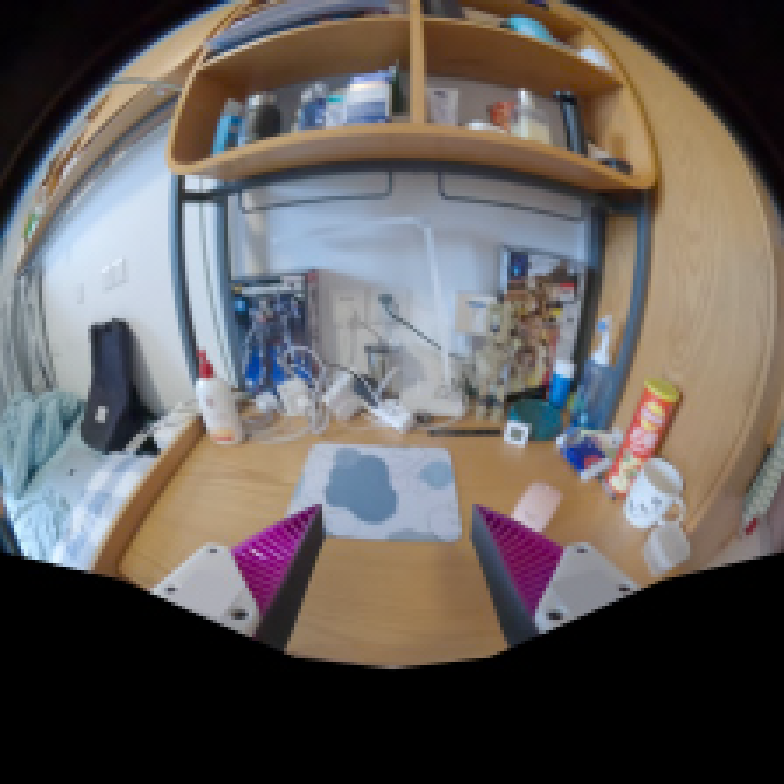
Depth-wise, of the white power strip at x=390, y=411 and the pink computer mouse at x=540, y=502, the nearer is the pink computer mouse.
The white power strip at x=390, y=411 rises 4.6 centimeters from the tabletop.
